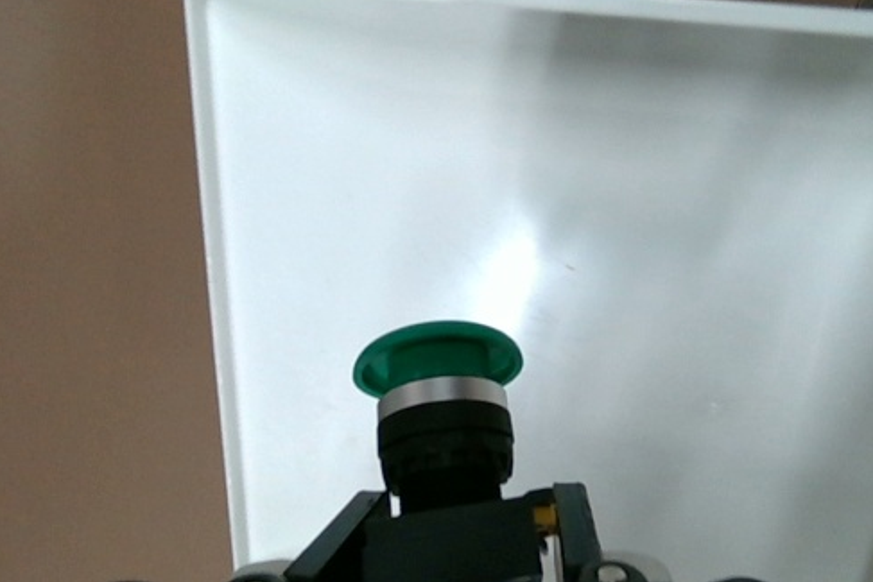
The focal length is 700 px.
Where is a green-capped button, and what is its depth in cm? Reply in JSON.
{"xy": [438, 348], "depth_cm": 15.9}
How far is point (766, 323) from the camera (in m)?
0.25
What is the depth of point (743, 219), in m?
0.24
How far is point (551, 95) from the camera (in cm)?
23.6
